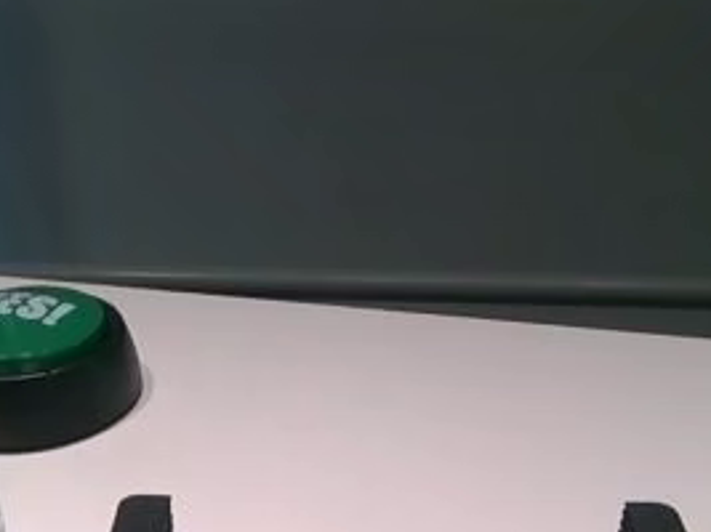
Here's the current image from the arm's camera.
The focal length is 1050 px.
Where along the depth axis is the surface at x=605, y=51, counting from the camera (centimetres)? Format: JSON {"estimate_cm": 79.1}
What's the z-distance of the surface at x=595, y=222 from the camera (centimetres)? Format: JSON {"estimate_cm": 83.7}
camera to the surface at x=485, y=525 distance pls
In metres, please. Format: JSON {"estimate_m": 0.338}
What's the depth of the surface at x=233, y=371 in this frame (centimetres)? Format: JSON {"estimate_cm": 43.3}
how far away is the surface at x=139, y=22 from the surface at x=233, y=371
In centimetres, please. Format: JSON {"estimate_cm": 49.1}
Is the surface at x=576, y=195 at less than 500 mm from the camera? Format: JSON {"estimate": false}
